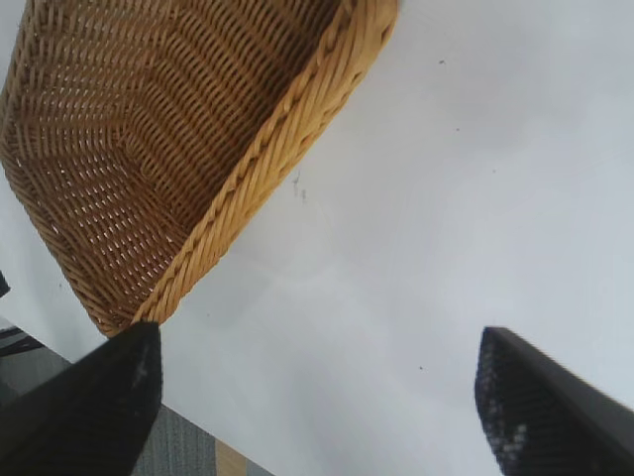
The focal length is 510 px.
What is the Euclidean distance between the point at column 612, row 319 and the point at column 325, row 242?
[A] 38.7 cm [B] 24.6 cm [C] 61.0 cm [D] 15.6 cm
D
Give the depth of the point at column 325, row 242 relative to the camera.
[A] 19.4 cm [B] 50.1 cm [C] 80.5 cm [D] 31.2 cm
D
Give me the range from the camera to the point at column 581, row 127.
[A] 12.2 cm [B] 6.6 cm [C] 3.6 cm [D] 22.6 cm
D
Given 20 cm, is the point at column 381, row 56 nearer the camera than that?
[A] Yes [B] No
B
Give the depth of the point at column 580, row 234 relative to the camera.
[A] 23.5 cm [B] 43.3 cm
A
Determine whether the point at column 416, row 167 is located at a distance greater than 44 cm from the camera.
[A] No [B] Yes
A
